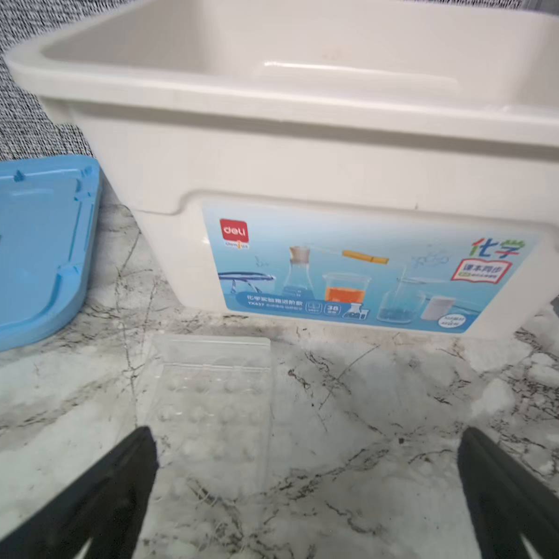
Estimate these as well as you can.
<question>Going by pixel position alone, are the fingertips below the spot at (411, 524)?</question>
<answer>nope</answer>
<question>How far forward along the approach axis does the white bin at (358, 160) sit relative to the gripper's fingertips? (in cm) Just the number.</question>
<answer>7.6</answer>
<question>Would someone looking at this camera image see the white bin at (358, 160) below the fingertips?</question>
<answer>nope</answer>
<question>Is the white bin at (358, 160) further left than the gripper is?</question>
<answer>nope</answer>
